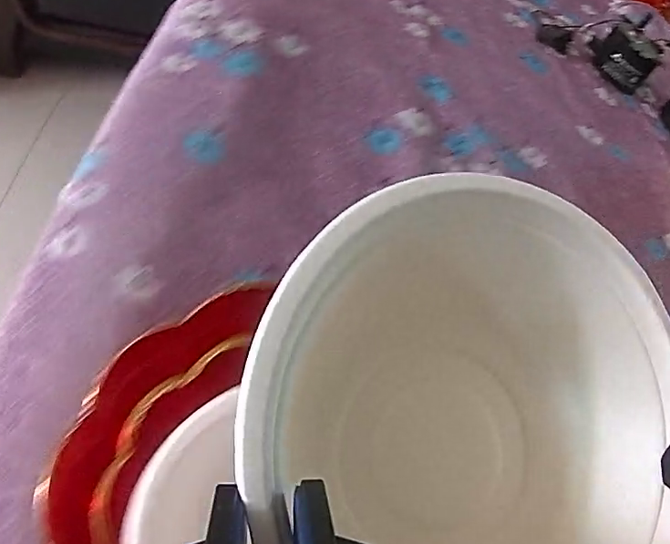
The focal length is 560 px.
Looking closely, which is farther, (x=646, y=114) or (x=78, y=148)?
(x=78, y=148)

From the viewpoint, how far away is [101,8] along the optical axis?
40.81 inches

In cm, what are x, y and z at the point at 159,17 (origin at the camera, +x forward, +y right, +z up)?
(106.1, -35.1, 55.1)

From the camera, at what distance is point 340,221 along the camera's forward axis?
14.2 cm

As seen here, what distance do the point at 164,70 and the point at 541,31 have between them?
1.227ft

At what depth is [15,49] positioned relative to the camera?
115.1 centimetres

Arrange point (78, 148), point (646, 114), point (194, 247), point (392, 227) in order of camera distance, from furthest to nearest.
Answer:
1. point (78, 148)
2. point (646, 114)
3. point (194, 247)
4. point (392, 227)

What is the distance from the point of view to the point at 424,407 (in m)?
0.17

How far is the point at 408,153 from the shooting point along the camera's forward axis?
0.35 metres

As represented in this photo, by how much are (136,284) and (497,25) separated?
419 millimetres

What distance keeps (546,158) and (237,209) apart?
0.25 metres

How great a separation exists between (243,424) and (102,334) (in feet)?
0.46

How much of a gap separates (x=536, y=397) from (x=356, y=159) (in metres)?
0.20

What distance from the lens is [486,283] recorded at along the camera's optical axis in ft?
0.56

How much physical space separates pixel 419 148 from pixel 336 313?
23.4 cm

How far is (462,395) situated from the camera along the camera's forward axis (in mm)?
175

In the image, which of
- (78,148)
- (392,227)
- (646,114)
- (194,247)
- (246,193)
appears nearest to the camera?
(392,227)

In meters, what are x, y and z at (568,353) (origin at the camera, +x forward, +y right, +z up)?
(0.178, 0.080, -0.025)

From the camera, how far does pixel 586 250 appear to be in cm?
16.8

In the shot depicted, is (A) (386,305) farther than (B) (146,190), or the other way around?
(B) (146,190)

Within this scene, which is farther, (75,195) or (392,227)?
(75,195)

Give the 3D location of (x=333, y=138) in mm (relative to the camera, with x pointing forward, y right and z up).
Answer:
(334, 0, 81)

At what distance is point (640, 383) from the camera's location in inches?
6.63
